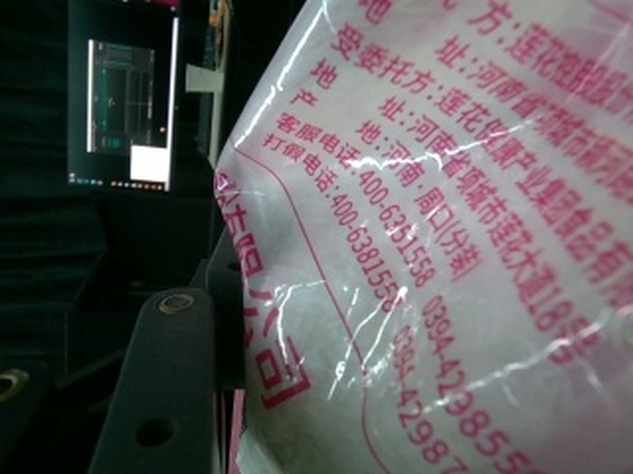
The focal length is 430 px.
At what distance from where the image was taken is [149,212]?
2.05m

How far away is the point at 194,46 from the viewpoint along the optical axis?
69.25 inches

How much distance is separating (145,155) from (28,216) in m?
0.70

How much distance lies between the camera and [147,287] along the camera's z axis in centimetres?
205.5

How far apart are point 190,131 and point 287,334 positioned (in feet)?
6.19

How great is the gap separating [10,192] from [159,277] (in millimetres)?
765

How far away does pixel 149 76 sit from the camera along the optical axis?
173.7 cm

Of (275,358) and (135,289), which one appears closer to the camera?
(275,358)

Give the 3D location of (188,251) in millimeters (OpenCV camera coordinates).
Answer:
(-636, 74, 2134)

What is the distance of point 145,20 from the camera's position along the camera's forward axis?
1.70 metres

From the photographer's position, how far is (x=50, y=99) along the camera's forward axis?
1.89 metres

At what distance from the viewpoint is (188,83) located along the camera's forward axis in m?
1.47

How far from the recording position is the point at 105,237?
2.06 metres

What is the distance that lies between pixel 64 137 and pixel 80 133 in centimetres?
28.4

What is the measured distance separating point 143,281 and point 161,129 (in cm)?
77.8

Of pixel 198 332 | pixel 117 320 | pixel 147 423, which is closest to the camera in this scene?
pixel 147 423

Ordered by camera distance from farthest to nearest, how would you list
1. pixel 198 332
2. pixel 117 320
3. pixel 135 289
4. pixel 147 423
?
1. pixel 135 289
2. pixel 117 320
3. pixel 198 332
4. pixel 147 423

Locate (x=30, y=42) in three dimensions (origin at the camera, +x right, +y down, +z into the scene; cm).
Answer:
(-123.1, -84.0, 182.3)

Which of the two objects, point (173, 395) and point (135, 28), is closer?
point (173, 395)

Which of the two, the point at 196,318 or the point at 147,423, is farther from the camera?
the point at 196,318

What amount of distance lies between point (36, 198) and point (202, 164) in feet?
2.71

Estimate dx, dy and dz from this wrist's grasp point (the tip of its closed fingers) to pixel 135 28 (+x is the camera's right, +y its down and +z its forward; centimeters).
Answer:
(-73.2, -83.6, 158.6)

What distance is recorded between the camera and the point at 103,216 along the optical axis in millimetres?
2024

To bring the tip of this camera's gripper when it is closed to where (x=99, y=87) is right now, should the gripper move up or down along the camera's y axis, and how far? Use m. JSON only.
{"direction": "up", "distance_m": 0.602}

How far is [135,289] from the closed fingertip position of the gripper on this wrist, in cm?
207.1

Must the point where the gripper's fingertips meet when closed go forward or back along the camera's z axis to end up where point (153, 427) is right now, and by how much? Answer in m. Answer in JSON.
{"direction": "back", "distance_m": 0.058}

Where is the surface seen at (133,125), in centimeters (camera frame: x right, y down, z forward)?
(-75.8, -46.3, 176.5)
